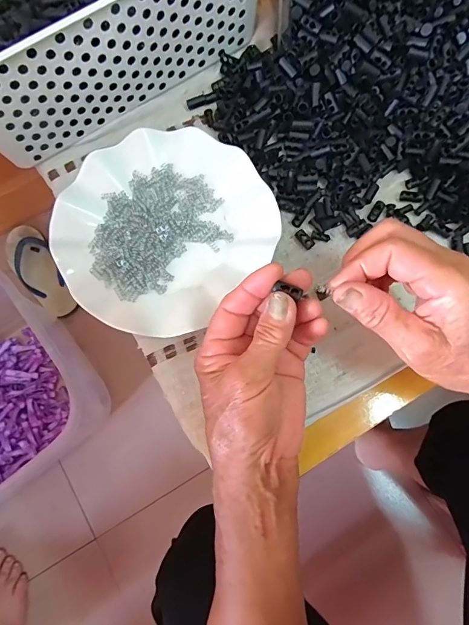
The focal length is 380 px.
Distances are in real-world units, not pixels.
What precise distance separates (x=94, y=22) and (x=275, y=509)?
1.181 feet

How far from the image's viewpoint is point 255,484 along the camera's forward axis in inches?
9.36

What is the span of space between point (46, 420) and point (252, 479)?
26.24 inches

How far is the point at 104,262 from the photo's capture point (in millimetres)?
326

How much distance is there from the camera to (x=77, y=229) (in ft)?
1.083

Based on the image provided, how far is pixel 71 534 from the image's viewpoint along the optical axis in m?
0.746

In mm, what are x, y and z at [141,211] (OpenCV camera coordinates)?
(-83, -90, 341)

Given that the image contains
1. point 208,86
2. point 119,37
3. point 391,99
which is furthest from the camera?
point 208,86

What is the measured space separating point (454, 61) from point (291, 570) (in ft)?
1.378

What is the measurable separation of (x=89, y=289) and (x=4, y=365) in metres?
0.598

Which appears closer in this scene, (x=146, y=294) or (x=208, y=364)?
(x=208, y=364)

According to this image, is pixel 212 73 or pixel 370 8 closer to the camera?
pixel 370 8

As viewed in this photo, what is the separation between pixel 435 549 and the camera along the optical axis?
71.2 cm

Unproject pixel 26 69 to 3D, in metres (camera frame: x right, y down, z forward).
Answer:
(-0.149, -0.174, 0.274)

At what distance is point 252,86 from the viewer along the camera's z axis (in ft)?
1.145

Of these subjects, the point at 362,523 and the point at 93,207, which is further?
the point at 362,523

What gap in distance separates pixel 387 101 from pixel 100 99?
25.5 cm

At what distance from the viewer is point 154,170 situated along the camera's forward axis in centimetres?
34.8

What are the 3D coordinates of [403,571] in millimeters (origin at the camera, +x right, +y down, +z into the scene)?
(330, 506, 745)

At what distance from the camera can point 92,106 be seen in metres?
0.337

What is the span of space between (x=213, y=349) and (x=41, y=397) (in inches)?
25.67

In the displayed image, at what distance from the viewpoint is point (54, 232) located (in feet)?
1.050

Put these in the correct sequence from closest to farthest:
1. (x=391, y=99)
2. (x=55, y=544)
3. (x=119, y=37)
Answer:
(x=119, y=37), (x=391, y=99), (x=55, y=544)
